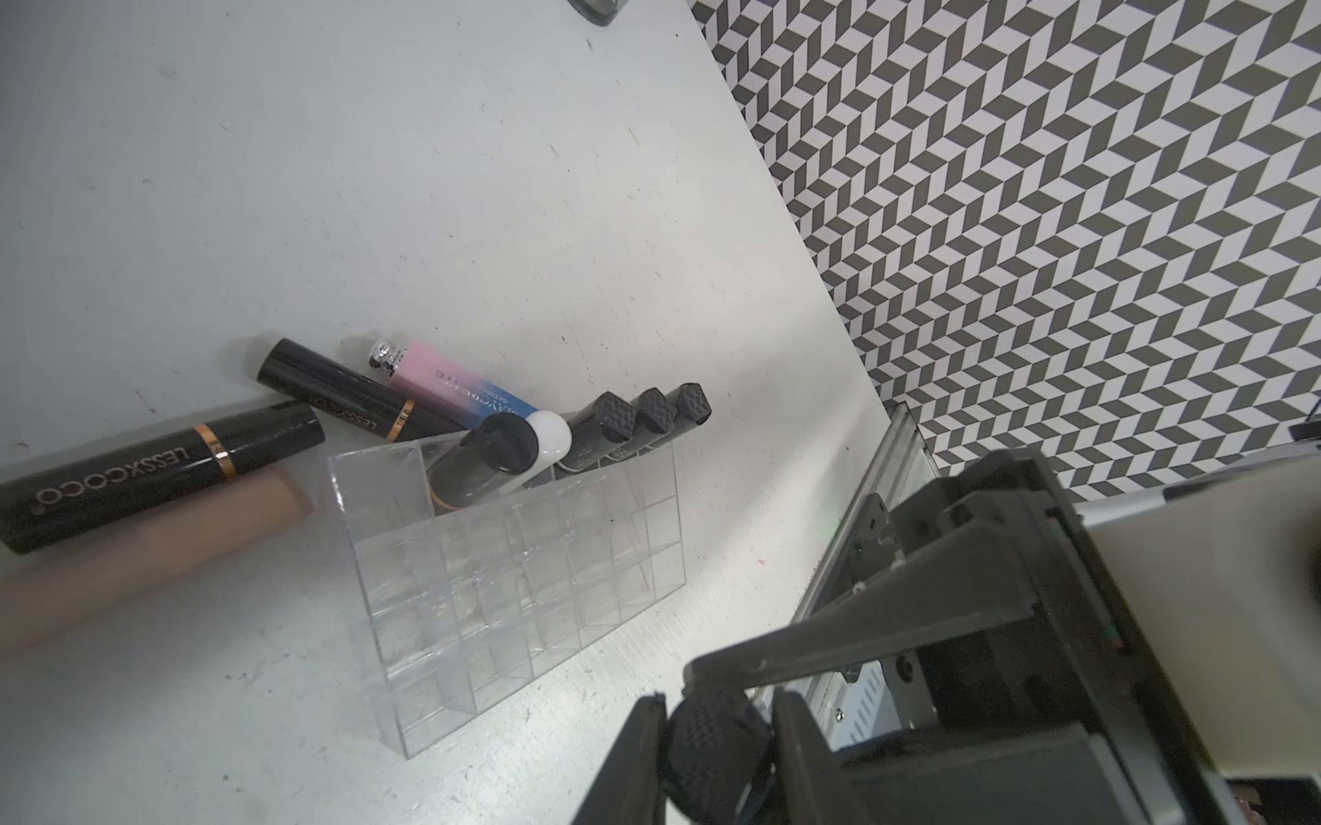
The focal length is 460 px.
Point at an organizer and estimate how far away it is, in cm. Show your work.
Pixel: (497, 586)
Edge pixels: (364, 607), (682, 555)
Span in pixels = √((682 - 364)² + (607 - 555)²) = 322 px
Actual span ≈ 18.4 cm
Depth = focal length × actual span / span in pixels = 460 × 18.4 / 322 = 26.3 cm
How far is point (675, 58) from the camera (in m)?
0.521
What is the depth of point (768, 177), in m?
0.612
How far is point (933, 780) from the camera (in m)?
0.093
